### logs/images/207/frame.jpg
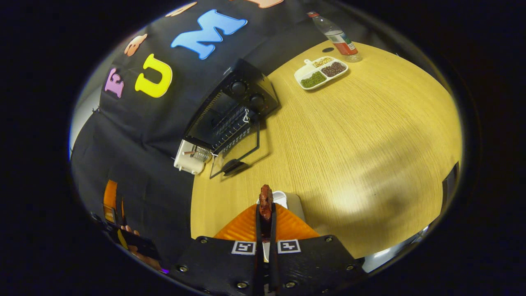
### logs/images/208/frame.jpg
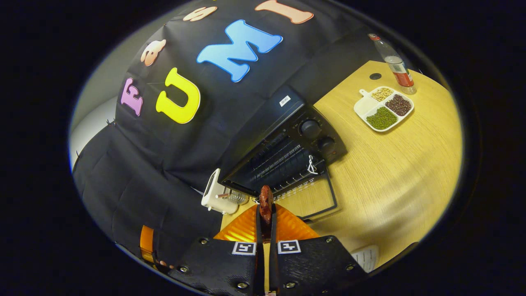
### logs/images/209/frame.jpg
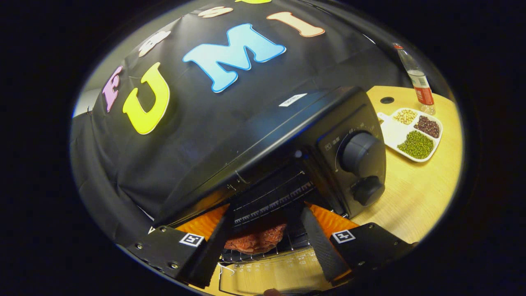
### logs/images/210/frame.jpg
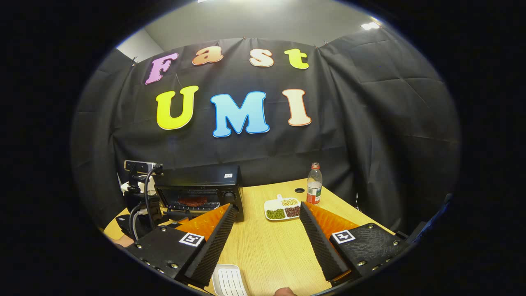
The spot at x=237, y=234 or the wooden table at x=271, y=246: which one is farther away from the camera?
the spot at x=237, y=234

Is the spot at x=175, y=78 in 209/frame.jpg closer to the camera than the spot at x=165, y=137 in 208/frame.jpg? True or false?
true

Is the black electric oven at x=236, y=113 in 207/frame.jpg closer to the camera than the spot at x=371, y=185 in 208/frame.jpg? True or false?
false

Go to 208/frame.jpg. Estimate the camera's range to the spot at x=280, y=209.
11.8 cm

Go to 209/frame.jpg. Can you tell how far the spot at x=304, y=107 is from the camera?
10.4 cm

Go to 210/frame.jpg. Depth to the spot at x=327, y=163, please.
79.4 cm

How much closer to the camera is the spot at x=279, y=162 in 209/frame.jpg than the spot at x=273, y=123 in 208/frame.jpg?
17.8 cm

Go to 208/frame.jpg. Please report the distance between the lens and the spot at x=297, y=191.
32.3 cm

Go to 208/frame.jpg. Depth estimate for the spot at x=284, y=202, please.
33.8 cm

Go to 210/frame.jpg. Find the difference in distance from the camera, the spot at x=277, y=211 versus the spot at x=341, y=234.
39.2 cm

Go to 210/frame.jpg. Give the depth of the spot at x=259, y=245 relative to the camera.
29.4 cm

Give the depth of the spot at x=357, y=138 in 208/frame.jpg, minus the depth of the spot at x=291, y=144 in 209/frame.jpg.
18.6 cm

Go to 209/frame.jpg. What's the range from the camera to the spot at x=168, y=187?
49.4 cm

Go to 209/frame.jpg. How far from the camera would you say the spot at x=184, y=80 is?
35.8 cm

